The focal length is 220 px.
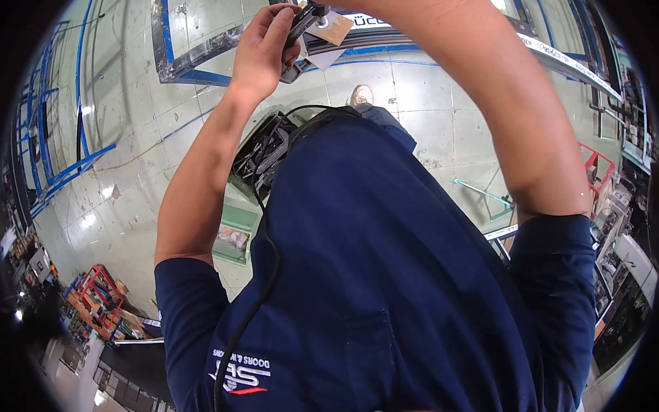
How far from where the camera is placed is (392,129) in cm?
48.7

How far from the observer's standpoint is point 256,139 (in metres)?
1.10

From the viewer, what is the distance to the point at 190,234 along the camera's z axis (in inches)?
9.13

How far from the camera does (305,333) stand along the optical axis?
13.1 cm

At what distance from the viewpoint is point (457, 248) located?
14.6 centimetres

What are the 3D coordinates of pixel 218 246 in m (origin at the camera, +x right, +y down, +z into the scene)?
(-0.830, 0.295, 1.455)

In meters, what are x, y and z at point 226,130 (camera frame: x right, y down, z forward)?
(-0.122, -0.091, 0.228)

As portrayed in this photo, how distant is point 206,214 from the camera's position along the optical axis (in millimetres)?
249

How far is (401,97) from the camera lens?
3.888 feet

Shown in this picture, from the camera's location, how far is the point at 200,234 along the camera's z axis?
24.9 cm

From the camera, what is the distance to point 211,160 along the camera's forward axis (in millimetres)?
231

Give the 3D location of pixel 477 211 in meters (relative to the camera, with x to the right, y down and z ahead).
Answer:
(1.266, 0.036, 1.560)
